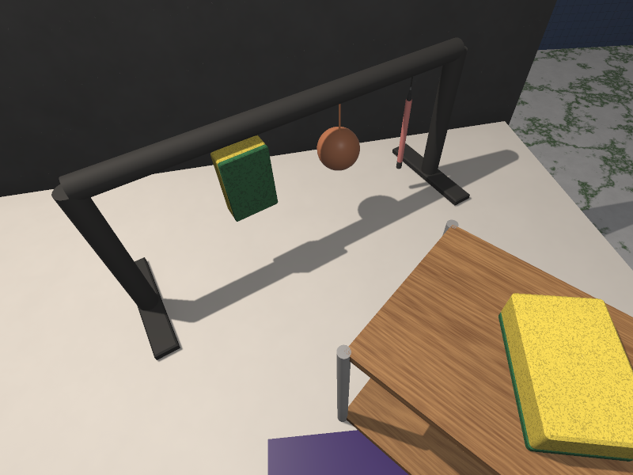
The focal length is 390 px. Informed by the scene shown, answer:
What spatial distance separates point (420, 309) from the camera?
0.32 metres

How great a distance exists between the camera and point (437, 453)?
0.39m

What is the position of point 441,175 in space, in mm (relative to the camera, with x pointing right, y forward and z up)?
(207, 652, 103)

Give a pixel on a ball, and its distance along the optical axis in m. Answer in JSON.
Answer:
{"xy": [338, 148], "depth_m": 0.489}

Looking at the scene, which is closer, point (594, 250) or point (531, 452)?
point (531, 452)

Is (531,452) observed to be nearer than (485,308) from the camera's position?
Yes

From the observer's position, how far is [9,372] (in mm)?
479

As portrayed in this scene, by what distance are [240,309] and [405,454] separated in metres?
0.26

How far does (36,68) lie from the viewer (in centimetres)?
53.9

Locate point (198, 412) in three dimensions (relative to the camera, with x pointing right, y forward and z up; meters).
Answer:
(-0.132, 0.439, -0.196)

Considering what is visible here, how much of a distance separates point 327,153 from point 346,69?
0.677 ft

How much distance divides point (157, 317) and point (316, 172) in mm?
352

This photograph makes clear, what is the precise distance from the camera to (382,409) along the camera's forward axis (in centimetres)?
42.2

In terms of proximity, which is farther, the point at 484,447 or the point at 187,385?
the point at 187,385

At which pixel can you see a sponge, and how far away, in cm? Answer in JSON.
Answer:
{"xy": [569, 376], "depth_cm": 24.5}

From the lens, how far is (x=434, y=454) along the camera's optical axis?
393 mm

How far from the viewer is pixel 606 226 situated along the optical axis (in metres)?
1.46

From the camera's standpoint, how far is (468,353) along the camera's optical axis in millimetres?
292

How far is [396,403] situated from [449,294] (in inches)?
6.65

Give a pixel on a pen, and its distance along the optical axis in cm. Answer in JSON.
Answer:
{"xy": [404, 129], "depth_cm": 55.4}
